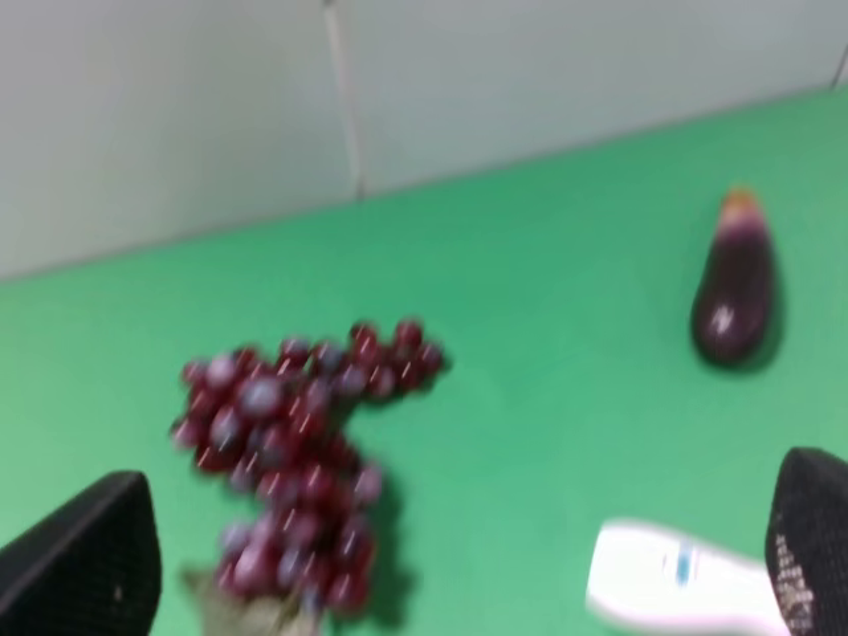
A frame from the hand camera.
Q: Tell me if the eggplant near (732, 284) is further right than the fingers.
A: Yes
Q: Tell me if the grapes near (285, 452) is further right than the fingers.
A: No
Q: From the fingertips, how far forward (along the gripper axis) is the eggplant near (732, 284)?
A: Around 25.7 cm
